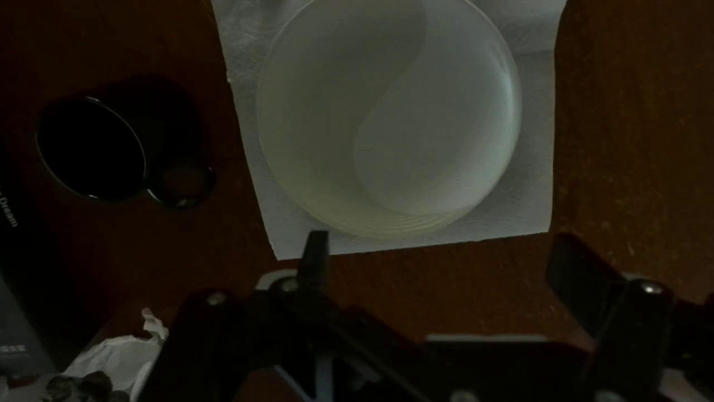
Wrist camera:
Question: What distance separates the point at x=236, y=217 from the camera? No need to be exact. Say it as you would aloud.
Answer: forty-two centimetres

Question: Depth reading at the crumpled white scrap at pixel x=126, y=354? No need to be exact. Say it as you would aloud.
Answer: fifty-one centimetres

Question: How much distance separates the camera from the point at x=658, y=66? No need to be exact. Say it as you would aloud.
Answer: thirty-three centimetres

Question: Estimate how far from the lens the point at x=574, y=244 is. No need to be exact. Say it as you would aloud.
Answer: fifteen centimetres

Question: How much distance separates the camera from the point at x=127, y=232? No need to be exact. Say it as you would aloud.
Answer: forty-four centimetres

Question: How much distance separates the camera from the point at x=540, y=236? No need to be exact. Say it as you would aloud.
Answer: forty-one centimetres

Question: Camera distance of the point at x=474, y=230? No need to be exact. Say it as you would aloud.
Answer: forty-one centimetres

